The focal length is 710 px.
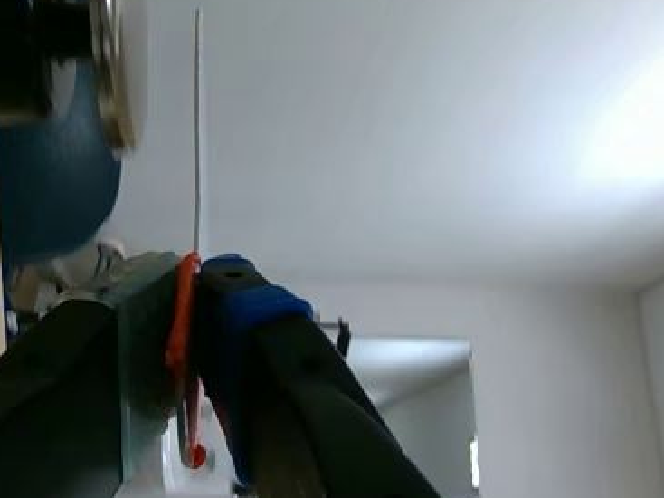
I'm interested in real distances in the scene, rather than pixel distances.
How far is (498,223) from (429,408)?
2.694ft

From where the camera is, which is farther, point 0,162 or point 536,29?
point 536,29

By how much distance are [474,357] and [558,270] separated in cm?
41.7

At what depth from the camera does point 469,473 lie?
2494 millimetres

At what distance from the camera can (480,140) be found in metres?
1.702

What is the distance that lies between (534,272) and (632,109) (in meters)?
1.002

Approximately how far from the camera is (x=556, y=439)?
8.267 ft

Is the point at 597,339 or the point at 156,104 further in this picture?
the point at 597,339

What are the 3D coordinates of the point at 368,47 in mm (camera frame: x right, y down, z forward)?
(67, -386, 1378)

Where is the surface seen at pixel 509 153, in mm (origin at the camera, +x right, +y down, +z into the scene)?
(423, -231, 1760)

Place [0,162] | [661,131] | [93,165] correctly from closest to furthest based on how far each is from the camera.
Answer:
[0,162], [93,165], [661,131]

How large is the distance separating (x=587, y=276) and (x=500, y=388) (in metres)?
0.494

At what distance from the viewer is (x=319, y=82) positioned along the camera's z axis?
1.473 m

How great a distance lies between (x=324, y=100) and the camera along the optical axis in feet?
5.044

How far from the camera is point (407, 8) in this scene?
4.200ft

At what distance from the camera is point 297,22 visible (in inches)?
51.22

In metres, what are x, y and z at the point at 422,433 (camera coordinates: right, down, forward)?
(0.322, 0.668, 2.596)

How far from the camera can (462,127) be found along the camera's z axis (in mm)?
1649

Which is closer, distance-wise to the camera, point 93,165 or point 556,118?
point 93,165

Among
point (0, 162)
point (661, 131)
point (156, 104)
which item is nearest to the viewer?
point (0, 162)

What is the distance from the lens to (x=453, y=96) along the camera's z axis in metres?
1.539

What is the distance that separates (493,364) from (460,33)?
1.516 m

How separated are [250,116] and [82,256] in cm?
84.4
